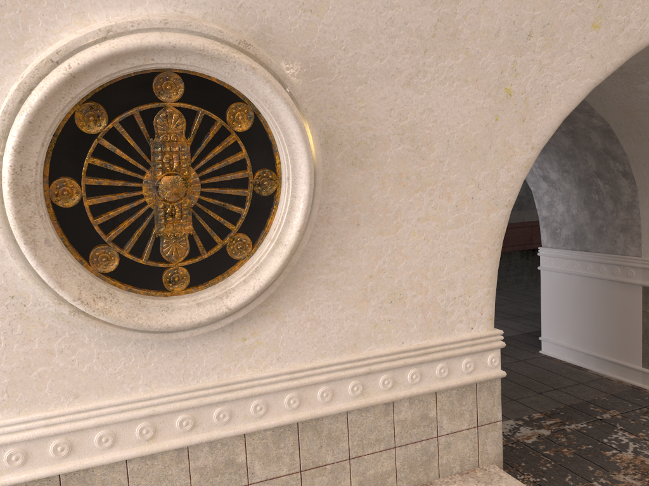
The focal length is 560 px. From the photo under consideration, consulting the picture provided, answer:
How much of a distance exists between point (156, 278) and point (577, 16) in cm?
218

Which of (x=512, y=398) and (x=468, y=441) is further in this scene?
(x=512, y=398)

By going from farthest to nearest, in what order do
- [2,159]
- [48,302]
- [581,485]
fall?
[581,485] > [48,302] > [2,159]

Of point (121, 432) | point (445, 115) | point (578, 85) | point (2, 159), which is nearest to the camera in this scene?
point (2, 159)

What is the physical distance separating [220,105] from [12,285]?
1.10m

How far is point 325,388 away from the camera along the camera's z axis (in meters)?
2.63

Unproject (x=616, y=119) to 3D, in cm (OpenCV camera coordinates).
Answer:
(250, -106, 481)

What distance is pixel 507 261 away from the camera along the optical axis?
526 inches

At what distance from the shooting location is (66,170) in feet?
7.55

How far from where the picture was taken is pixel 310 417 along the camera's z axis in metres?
2.59

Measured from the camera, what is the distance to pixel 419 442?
9.36 feet

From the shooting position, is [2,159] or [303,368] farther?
[303,368]

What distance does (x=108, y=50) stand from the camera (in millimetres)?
1783

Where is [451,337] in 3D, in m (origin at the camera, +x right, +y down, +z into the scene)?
(0.65, 0.49, 2.89)

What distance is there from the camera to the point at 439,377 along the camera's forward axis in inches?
113

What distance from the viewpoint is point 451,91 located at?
8.07 feet

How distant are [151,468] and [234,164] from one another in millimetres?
1372

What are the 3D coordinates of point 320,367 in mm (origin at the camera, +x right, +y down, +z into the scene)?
(-19, 582, 2614)

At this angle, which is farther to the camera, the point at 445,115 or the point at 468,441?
the point at 468,441

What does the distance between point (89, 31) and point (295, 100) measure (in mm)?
752

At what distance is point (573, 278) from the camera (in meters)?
5.96

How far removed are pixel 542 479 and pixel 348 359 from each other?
2.05m

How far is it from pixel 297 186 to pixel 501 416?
5.75 feet
